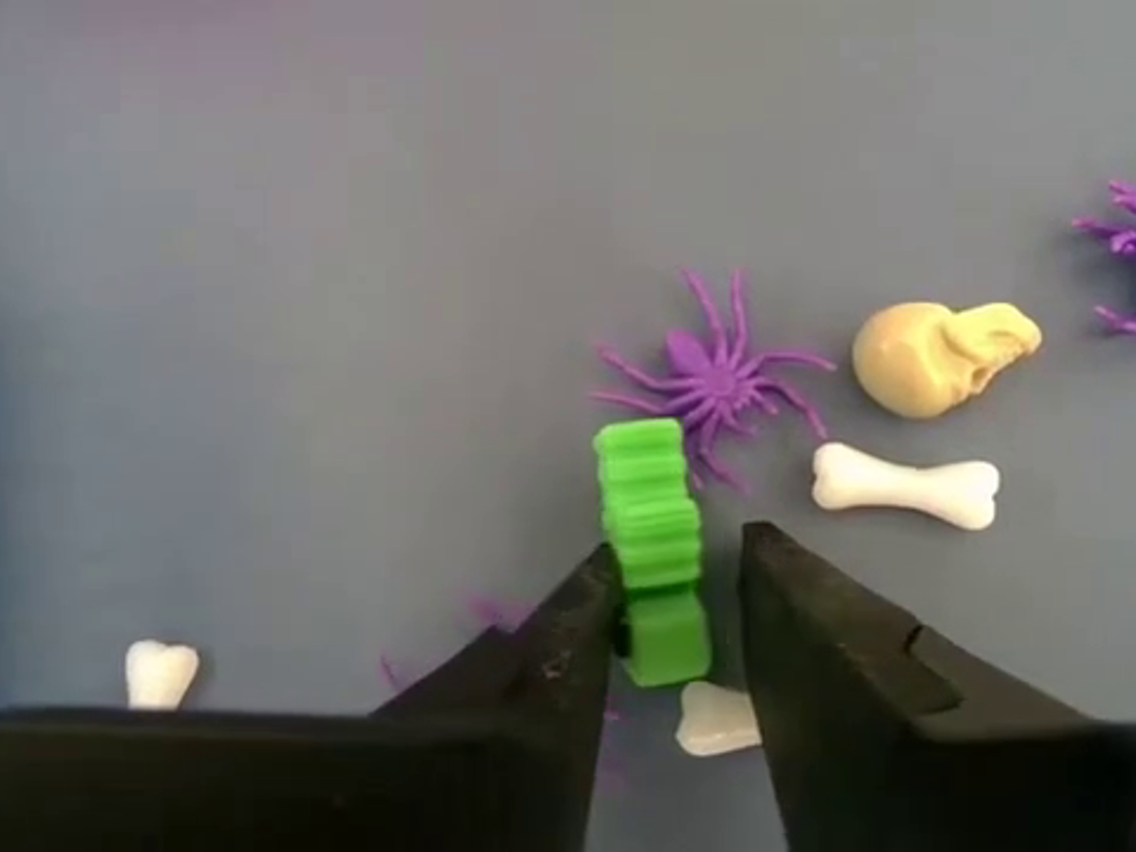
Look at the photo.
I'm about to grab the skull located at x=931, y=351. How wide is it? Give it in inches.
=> 0.6
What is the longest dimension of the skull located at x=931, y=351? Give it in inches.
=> 0.9
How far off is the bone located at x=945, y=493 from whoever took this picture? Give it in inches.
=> 4.1
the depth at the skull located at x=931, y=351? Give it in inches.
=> 4.1
